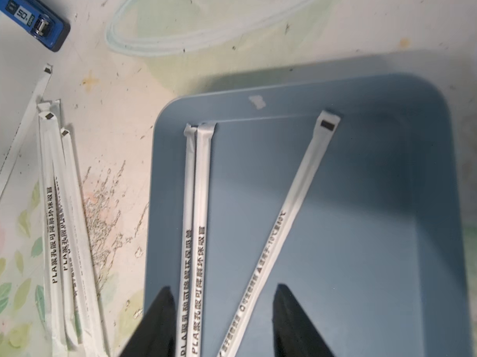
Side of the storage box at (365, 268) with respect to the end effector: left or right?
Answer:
Right, I think.
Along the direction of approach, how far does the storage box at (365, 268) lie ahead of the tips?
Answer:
Approx. 6.1 cm.
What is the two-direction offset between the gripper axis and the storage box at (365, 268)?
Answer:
The gripper should go 10.0 cm to the right and 6.0 cm down.
